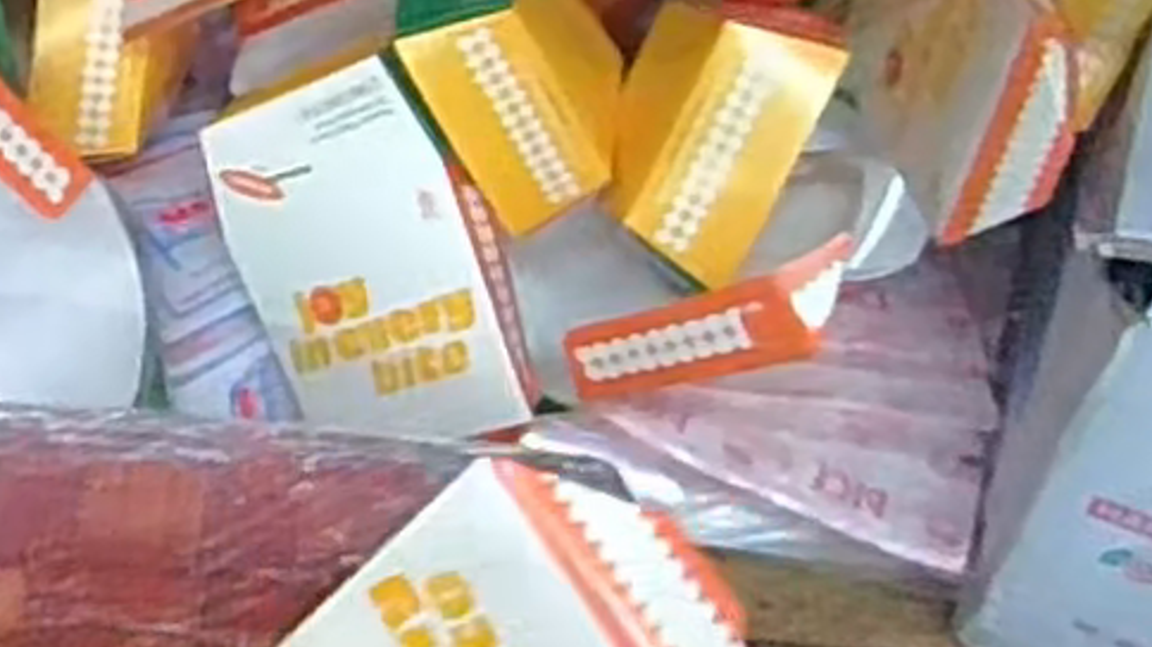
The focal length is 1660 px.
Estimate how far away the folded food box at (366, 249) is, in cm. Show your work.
Edges: (320, 73), (475, 444)
Actual span ≈ 16.5 cm
Apparent span = √((475 − 320)² + (444 − 73)²) = 402 px
Depth = focal length × actual span ÷ apparent span = 1660 × 16.5 ÷ 402 = 68.1 cm
